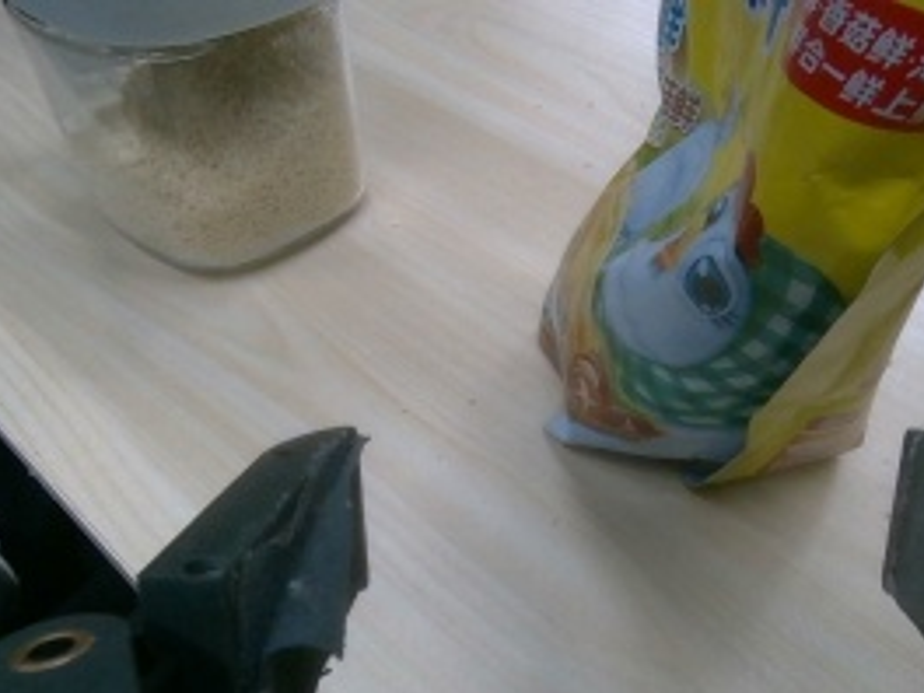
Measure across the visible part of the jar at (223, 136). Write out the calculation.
True size ≈ 8.0 cm
Endpoints: (64, 136), (355, 136)
Size in pixels = 355 - 64 = 291 px
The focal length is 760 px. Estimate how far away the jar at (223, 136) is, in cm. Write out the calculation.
Distance = focal length * true size / size in pixels = 760 * 8.0 / 291 = 20.9 cm
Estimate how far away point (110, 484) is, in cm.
18.3
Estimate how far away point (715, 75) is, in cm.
13.8
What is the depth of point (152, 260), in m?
0.24
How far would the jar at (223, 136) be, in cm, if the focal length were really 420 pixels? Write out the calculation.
Distance = focal length * true size / size in pixels = 420 * 8.0 / 291 = 11.5 cm
